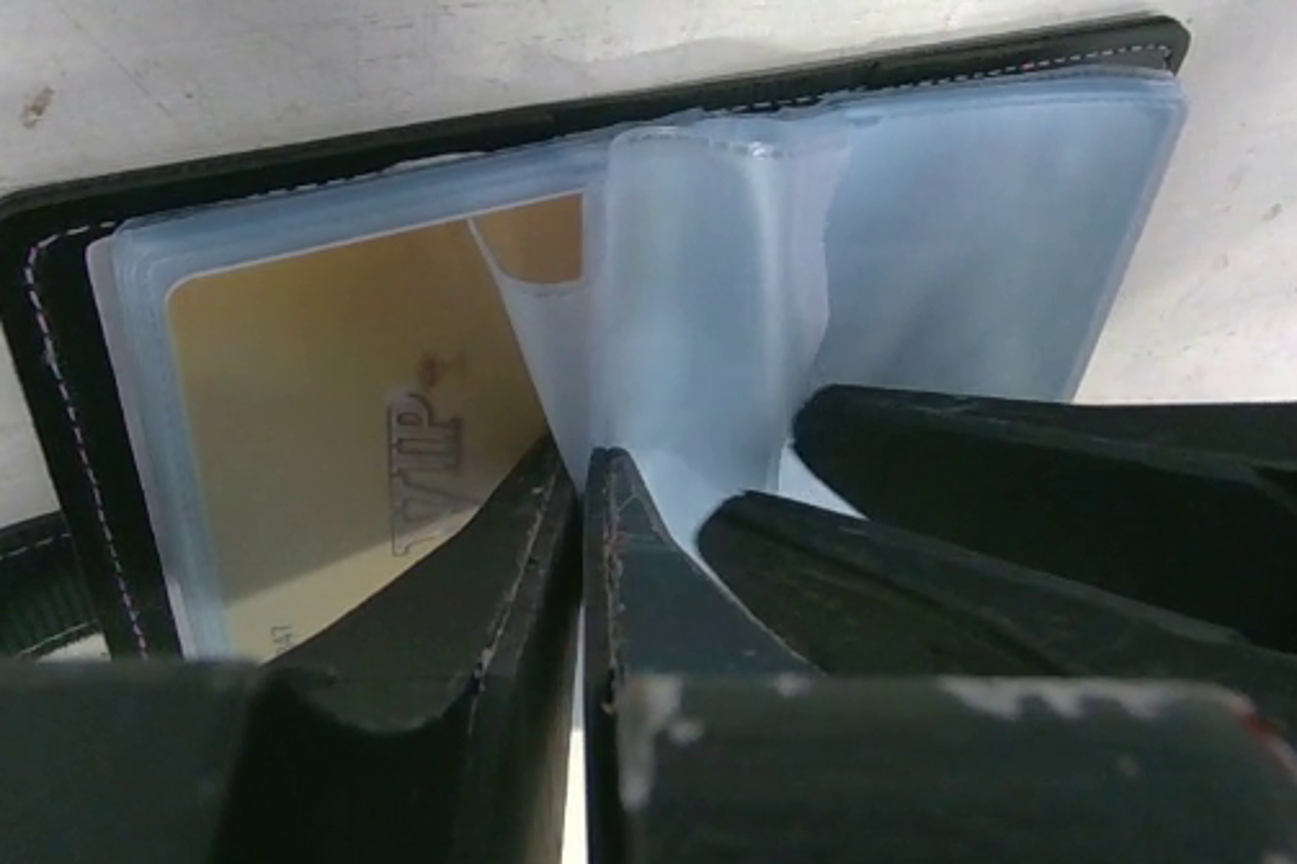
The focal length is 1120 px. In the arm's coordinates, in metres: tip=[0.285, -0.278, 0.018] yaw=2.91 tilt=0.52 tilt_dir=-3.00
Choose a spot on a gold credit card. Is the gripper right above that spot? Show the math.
Gold credit card: at (364, 416)
Where the gripper would land: (550, 418)
Gap right in the picture ≈ -0.026 m
Gap up in the picture ≈ 0.020 m
Picture right, in the arm's axes = (cos(yaw), sin(yaw)) = (cos(2.91), sin(2.91)) = (-0.973, 0.230)
Picture up, in the arm's axes = (-sin(yaw), cos(yaw)) = (-0.230, -0.973)
Move = gap right * picture right + gap up * picture up = -0.026 * (-0.973, 0.230) + 0.020 * (-0.230, -0.973) = (0.021, -0.025) m
Goal = tip + move = (0.285, -0.278) + (0.021, -0.025) = (0.306, -0.303) m
Length of the move = sqrt(0.021^2 + (-0.025)^2) = 0.033 m
Lined up (within 0.02 m)? 0.033 >= 0.02, so no
